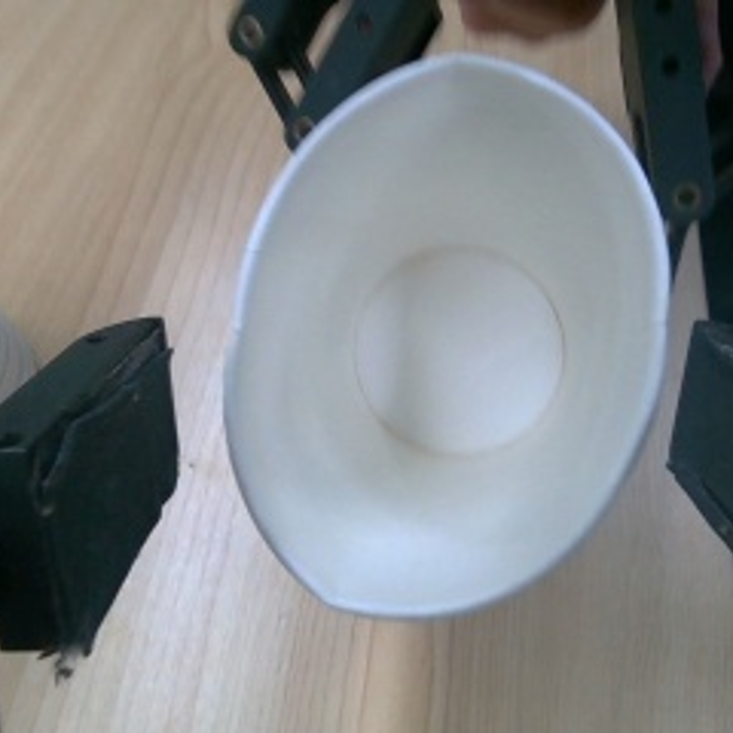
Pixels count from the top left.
Input: Before I do anything, I need to know how wide the cup at [444, 352] is. Report lengths in cm.
Output: 6.9 cm
Input: Where along the depth axis is the cup at [444, 352], counting from the camera, in cm?
Output: 13.6 cm
